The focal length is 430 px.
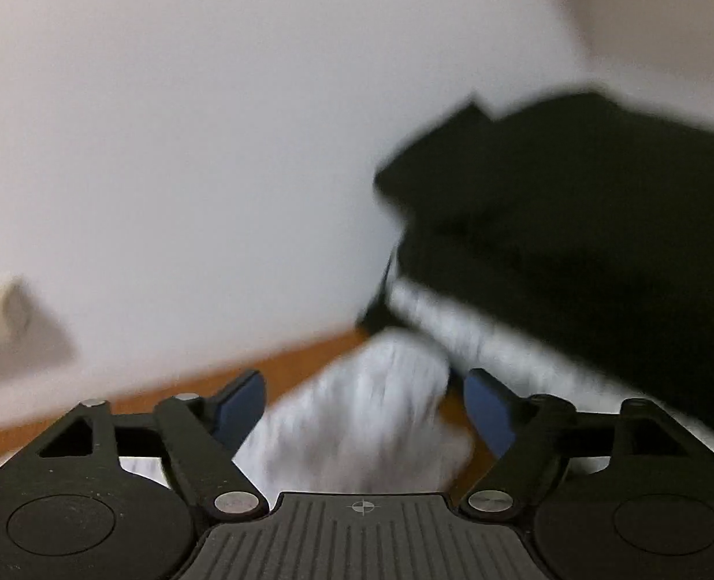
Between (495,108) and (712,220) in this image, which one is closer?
(712,220)

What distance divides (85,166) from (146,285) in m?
0.091

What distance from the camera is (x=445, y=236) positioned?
269 mm

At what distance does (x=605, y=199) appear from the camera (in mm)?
177

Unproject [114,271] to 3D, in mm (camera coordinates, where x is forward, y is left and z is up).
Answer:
(255, 161, 11)

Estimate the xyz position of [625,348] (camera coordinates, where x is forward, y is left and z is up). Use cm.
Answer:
(16.8, -12.1, -2.7)

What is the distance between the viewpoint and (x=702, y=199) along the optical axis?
15.3 centimetres

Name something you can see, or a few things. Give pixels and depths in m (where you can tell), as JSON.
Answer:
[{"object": "garment", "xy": [372, 408]}, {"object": "wall", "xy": [510, 22], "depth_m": 0.347}]

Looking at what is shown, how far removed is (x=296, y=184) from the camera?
0.302 metres

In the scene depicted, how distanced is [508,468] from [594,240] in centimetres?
13.6

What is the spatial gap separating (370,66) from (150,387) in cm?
29.3

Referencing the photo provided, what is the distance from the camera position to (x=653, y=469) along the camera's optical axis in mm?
58

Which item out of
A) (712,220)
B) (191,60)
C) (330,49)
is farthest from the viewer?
(330,49)

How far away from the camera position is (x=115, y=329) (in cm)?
26.7

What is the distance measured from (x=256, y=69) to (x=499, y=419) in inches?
10.19

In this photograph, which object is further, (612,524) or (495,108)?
(495,108)

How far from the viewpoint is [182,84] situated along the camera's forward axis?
236 millimetres

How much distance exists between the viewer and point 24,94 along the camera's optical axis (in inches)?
7.19
